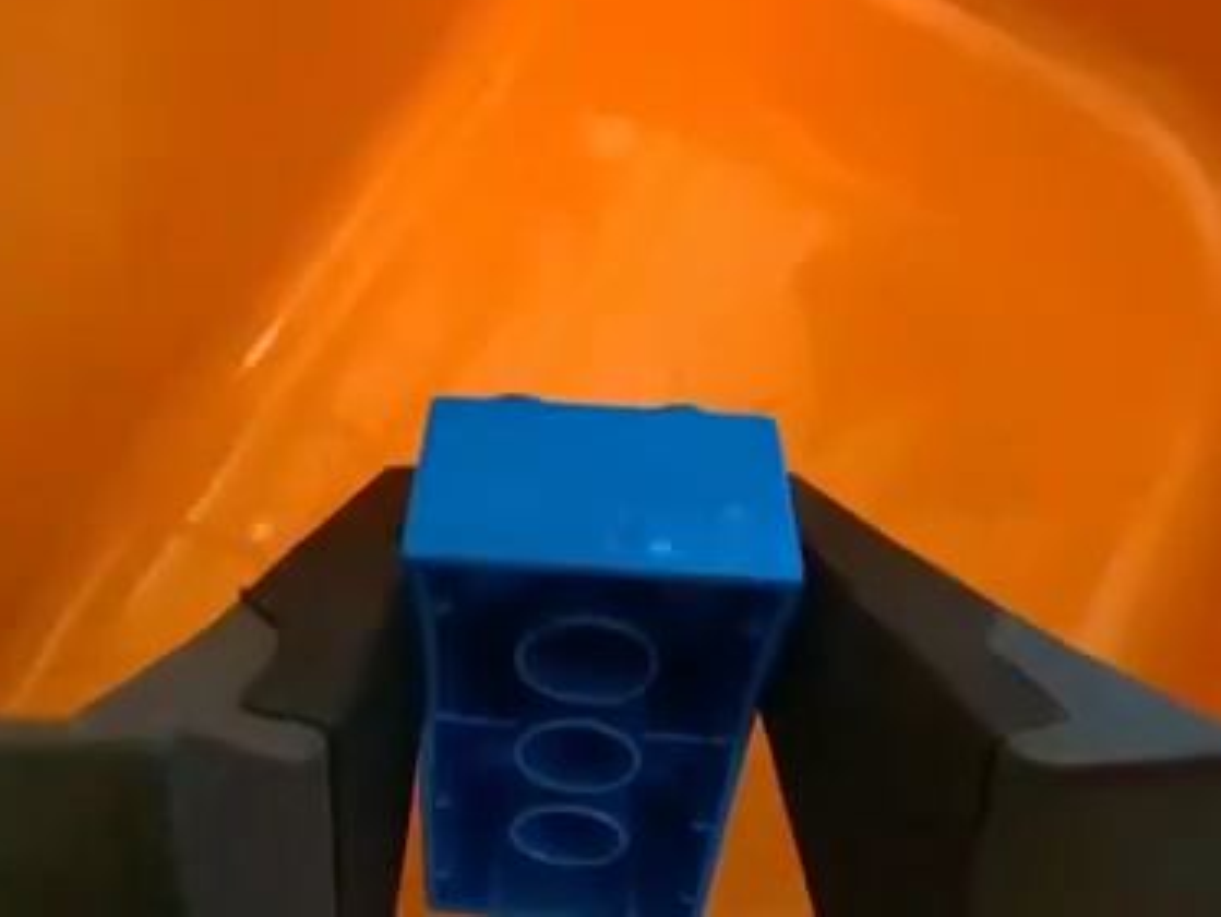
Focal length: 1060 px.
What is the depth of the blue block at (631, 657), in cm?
8.3
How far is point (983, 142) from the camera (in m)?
0.205
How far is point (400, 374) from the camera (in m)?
0.184
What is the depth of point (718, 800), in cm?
9.6
